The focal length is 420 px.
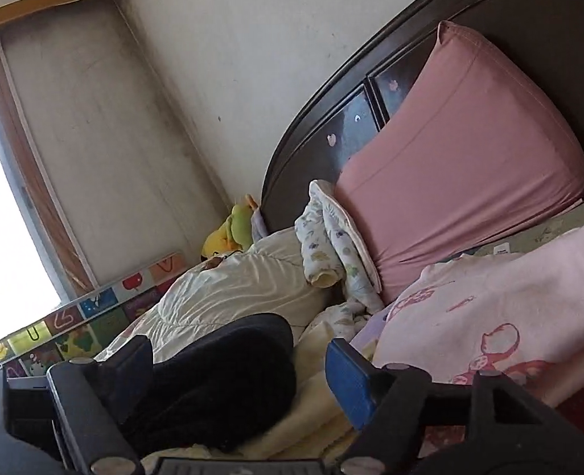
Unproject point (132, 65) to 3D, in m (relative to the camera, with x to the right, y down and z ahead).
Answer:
(-0.778, -0.870, 1.896)

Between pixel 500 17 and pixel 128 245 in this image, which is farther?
pixel 128 245

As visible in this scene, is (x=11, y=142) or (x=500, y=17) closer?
(x=500, y=17)

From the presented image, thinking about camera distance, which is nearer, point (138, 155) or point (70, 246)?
point (70, 246)

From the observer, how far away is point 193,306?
2.964ft

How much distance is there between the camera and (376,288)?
31.83 inches

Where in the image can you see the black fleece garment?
[227, 390]

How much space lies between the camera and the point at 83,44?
5.923ft

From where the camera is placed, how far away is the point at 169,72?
5.934ft

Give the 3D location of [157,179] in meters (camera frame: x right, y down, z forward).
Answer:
(-0.605, -0.265, 1.844)

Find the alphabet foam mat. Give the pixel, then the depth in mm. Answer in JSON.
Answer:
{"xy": [107, 316], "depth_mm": 1607}

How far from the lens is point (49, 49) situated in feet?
5.653

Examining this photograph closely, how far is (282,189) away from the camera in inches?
53.33

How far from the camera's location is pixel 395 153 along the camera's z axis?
2.459 feet

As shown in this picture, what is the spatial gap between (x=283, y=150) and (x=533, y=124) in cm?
88.4

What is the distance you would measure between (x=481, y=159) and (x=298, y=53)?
693 mm

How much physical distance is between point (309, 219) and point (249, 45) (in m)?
0.657

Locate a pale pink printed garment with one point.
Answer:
[517, 299]

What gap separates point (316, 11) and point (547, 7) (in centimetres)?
63.0

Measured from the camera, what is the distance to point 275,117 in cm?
133.5
